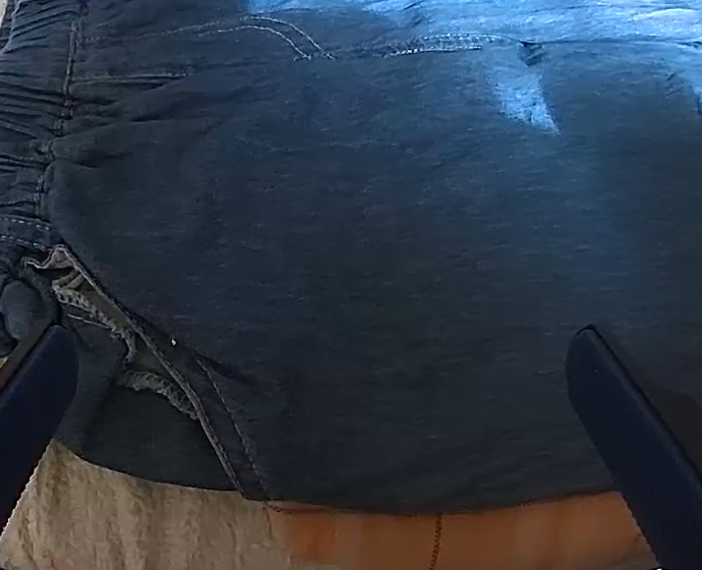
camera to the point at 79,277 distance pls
6.3 in.
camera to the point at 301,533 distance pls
6.9 in.
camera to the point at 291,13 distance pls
9.4 in.
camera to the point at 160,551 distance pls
6.5 in.
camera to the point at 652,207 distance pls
8.6 in.
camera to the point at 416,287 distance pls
7.5 in.
